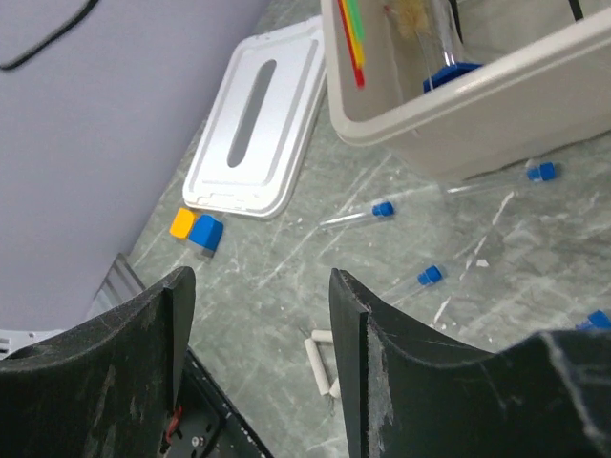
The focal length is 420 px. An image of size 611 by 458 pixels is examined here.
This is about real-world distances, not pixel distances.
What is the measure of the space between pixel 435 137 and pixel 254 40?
1.505ft

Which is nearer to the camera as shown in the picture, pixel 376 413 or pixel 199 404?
pixel 376 413

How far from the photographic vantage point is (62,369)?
59 millimetres

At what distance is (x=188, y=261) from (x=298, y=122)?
0.814ft

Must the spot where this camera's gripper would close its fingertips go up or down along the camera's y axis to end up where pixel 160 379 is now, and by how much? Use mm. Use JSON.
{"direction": "down", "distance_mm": 22}

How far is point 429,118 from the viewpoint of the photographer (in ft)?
0.831

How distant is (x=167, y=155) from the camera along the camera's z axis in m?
0.690

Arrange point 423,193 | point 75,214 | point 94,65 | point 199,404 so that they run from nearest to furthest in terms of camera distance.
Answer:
point 423,193, point 199,404, point 94,65, point 75,214

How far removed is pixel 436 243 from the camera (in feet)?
1.221

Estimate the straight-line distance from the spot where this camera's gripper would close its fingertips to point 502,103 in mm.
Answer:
196

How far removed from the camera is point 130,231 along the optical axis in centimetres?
69.7

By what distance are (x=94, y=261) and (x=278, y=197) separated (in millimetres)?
383

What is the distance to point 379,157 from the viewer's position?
0.441 metres

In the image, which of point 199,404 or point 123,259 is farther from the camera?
point 123,259

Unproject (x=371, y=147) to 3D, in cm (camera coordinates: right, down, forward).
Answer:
(7.0, -8.8, 45.2)

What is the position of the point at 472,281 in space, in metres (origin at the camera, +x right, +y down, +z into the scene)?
(0.134, 0.042, 0.344)

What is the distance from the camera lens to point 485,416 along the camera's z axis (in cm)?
4.6

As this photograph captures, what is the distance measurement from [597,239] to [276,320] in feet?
0.966

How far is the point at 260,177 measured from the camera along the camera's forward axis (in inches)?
20.61

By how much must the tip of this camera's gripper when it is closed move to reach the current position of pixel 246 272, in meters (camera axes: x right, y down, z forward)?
(-0.057, 0.035, 0.355)

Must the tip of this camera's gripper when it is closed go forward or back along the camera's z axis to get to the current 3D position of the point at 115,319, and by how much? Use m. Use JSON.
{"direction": "back", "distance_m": 0.055}

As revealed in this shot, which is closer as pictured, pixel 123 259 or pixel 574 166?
pixel 574 166

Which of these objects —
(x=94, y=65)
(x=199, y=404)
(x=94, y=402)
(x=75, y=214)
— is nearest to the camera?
(x=94, y=402)

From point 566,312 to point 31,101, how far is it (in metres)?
0.644

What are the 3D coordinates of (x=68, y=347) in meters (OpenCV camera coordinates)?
(-0.046, 0.023, 0.077)

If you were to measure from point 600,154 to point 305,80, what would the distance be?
1.111ft

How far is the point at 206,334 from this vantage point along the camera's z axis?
1.676 ft
